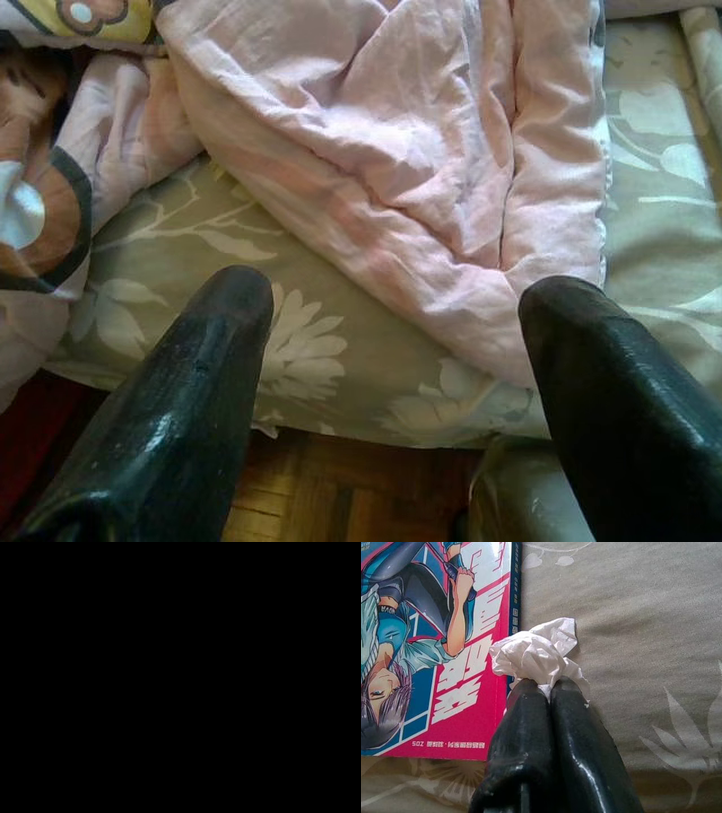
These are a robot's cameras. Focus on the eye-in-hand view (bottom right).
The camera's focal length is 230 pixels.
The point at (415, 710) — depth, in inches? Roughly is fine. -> 5 inches
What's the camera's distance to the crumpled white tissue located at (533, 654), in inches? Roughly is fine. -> 4 inches
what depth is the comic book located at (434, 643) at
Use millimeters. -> 145 millimeters
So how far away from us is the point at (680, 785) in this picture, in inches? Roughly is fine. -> 5 inches
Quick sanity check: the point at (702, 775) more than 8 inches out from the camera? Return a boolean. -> false
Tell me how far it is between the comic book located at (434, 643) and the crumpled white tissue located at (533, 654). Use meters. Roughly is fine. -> 0.07 meters
